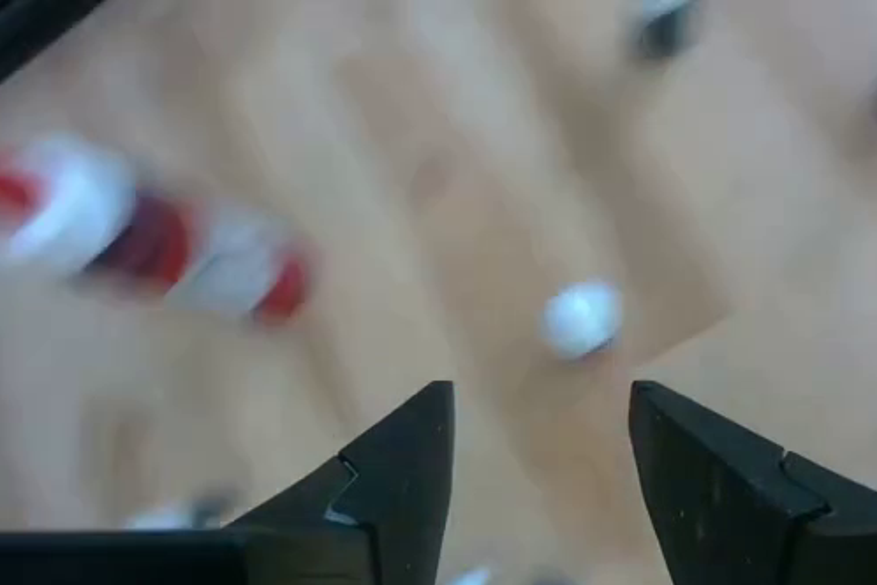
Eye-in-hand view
- Which side of the red bottle at column 148, row 238 would you tap to send it toward the middle of the picture, left or right?
- Left
- Between the white-capped bottle at column 582, row 318 and the red bottle at column 148, row 238, which has the smaller pixel column number, counting from the image's left edge: the white-capped bottle at column 582, row 318 or the red bottle at column 148, row 238?
- The red bottle
